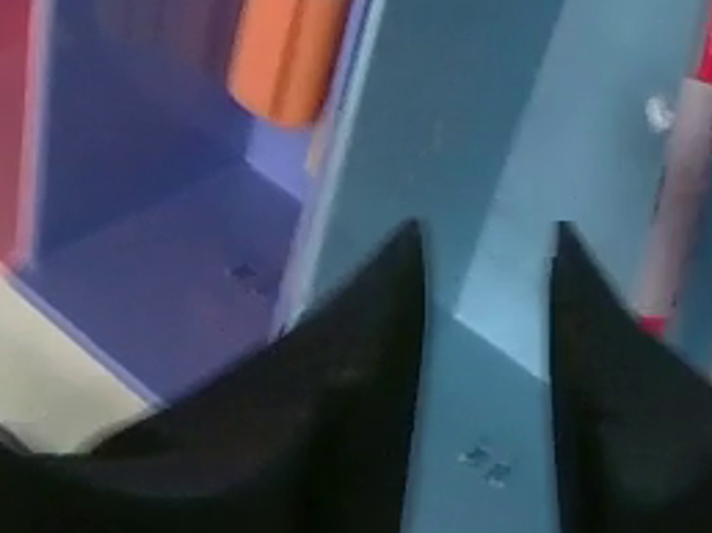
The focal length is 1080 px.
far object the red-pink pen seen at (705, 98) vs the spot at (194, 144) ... spot at (194, 144)
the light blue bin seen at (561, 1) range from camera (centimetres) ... 22
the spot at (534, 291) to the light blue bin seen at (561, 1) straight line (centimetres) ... 8
